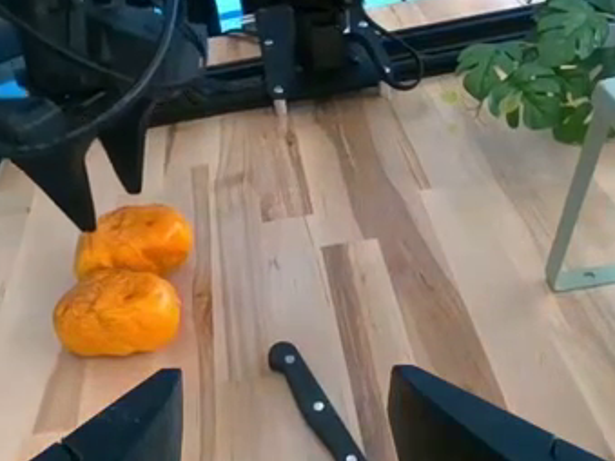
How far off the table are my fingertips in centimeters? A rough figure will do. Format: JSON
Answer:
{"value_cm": 23}
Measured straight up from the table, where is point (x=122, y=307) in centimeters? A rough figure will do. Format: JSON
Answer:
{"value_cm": 5}
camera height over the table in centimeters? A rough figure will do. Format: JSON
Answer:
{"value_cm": 33}
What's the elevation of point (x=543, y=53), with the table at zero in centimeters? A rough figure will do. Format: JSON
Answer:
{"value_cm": 9}
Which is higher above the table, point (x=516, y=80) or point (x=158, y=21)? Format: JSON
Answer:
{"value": "point (x=158, y=21)"}
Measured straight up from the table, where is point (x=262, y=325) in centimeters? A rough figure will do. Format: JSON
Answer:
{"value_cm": 0}
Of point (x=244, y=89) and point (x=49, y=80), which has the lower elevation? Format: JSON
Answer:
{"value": "point (x=244, y=89)"}
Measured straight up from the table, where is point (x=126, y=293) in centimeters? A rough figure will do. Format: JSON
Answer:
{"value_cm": 5}
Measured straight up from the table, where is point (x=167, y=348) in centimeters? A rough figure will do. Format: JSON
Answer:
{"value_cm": 0}
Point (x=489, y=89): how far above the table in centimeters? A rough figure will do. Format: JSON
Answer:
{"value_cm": 7}
